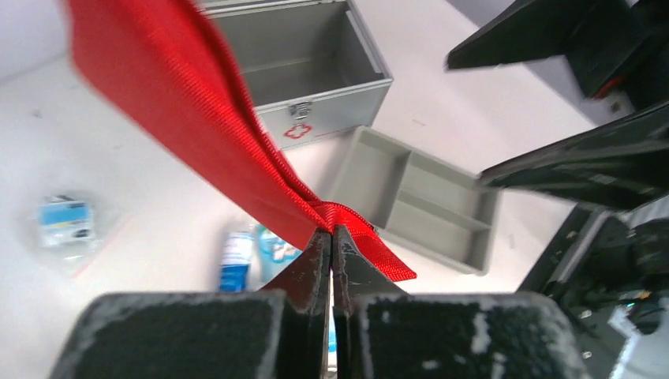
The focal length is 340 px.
Please report the distance between the lens and the spot at [446, 24]. Answer in a sentence.
Its depth is about 66.2 cm.

Taking depth into account, what's the distance between the spot at [600, 322] and the spot at [313, 227]? Answer in a sentence.
That's roughly 53.0 cm.

What is the distance between the spot at [446, 24] and the spot at [411, 148], measured point to point? Tell me briefly.
Straight line: 32.8 cm.

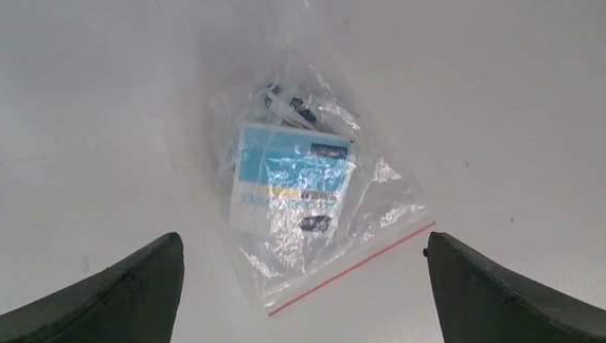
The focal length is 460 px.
Please report the distance between the lens and the spot at [545, 115]. Answer in a sentence.
Its depth is about 20.6 cm.

Taking depth into account, what's the distance between the spot at [63, 234] and the spot at [545, 115]? Answer in a sentence.
That's roughly 23.3 cm.

What is the distance between the spot at [166, 266] and the spot at [357, 4], measured point to point? Tell me briefly.
Straight line: 13.5 cm.

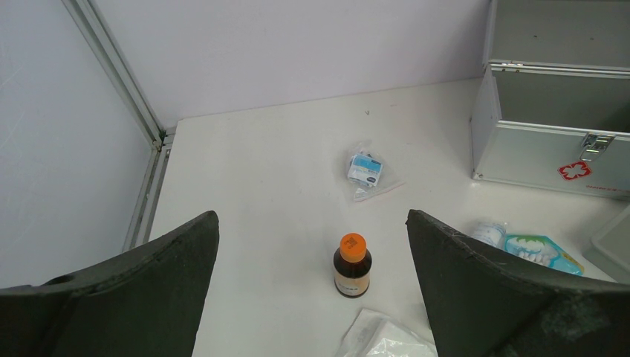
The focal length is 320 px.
Please report the distance between the lens and the spot at [529, 317]. Answer in a sentence.
Its depth is about 6.5 cm.

Taking depth into account, what's the distance between the spot at [519, 120] and the spot at [533, 341]? Answer in a sentence.
That's roughly 63.1 cm.

What is the distance between the spot at [187, 71] and the spot at [294, 175], measured point to point? Tell me briefly.
Straight line: 29.1 cm.

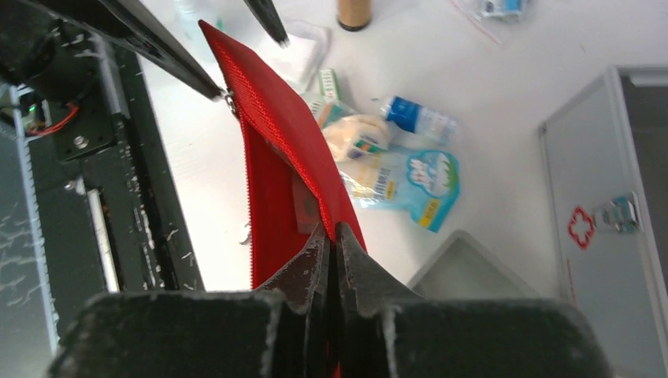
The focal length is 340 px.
Please report the distance between the lens and the spot at [580, 75]. Answer in a sentence.
Its depth is about 40.5 cm.

Taking depth into account, what's the distance between the spot at [412, 130] and the spot at [481, 222]? Answer in a sentence.
That's roughly 12.6 cm.

What is the distance between the spot at [45, 137] and the spot at [439, 101], measured point to point? Tell me briefly.
Straight line: 48.4 cm.

